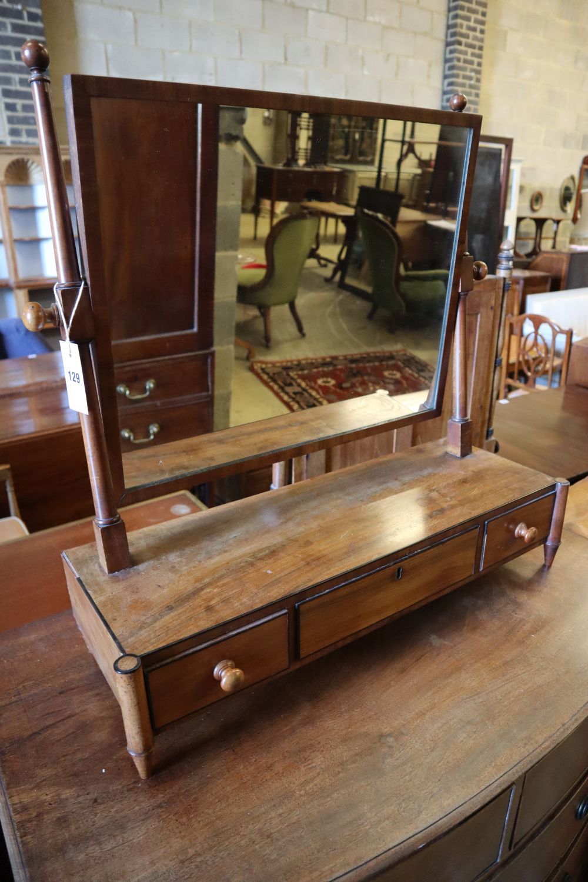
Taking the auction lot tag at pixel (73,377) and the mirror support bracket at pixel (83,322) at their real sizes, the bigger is the mirror support bracket.
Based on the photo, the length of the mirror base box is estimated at 57 centimeters.
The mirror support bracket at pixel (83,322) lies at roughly 81 centimeters from the camera.
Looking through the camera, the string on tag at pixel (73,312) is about 80 centimeters away.
